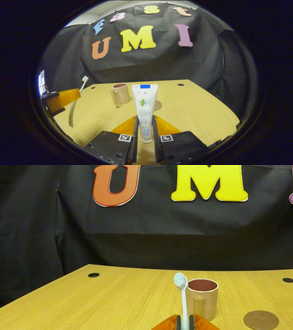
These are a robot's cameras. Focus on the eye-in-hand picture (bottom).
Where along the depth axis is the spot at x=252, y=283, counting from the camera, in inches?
17.1 in.
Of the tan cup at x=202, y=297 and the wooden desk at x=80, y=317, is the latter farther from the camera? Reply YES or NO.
YES.
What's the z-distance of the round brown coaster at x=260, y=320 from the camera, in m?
0.245 m.
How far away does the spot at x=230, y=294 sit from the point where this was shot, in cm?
39.2 cm.
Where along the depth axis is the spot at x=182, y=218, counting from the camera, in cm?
64.8 cm.
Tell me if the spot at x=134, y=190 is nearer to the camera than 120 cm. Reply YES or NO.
YES.
